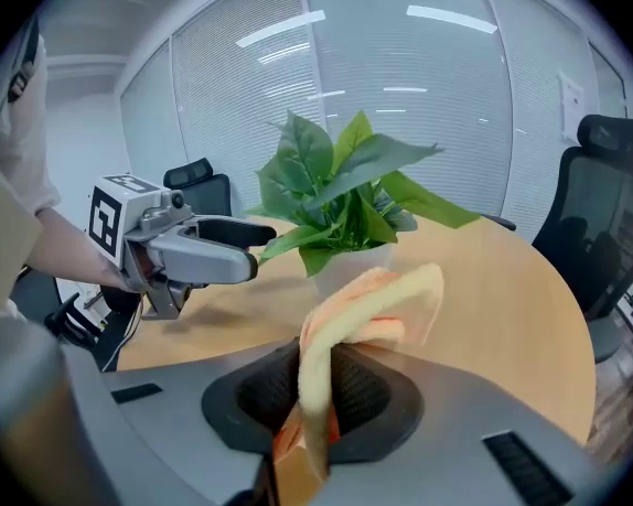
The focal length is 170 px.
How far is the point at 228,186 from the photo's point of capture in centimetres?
103.7

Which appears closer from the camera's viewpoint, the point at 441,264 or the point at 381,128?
the point at 441,264

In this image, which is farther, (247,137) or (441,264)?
(247,137)

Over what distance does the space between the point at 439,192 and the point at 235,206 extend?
4.474 feet

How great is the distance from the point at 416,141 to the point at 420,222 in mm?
603

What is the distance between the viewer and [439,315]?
184mm

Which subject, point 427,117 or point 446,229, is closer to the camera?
point 446,229

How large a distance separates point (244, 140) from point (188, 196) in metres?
0.55

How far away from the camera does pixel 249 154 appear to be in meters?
0.93

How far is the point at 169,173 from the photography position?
0.86m

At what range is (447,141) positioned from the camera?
25.94 inches

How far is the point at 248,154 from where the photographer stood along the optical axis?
936 millimetres

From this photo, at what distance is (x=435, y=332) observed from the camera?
0.545ft

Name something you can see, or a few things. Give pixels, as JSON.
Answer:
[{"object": "folded peach-and-yellow cloth", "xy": [364, 313]}]

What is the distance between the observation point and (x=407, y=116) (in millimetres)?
654

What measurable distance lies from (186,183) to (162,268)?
1254mm

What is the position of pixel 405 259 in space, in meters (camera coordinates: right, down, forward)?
(0.173, 0.013, 0.303)

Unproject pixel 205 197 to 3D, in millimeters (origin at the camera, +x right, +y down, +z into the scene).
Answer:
(-761, -382, 993)
